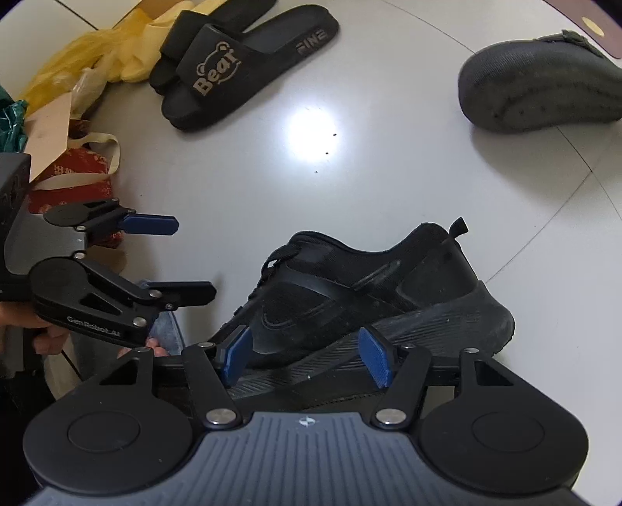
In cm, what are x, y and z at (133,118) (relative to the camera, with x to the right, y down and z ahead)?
(-32.8, -27.3, 41.5)

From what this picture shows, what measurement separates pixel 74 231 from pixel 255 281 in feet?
0.625

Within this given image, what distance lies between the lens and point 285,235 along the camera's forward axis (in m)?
0.301

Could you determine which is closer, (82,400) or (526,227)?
(82,400)

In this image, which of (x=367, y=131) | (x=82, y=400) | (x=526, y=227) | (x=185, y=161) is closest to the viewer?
(x=82, y=400)

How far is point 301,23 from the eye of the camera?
28.8 centimetres

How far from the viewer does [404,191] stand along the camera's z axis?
0.883ft

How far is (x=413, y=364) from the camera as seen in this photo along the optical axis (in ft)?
0.261

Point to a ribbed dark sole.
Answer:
(288,376)

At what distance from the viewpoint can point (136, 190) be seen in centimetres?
38.0

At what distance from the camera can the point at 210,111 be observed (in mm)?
323

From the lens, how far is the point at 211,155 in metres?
0.343

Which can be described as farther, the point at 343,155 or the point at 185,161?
the point at 185,161

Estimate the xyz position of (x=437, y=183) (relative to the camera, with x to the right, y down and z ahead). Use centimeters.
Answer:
(12.9, -8.1, 26.0)

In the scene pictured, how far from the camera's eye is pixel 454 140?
10.12 inches

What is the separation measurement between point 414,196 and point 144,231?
26.2 centimetres

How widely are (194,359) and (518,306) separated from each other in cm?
27.9

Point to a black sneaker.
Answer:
[350,288]

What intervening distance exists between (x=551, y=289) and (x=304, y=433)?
0.963 feet

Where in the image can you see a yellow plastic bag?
(89, 51)
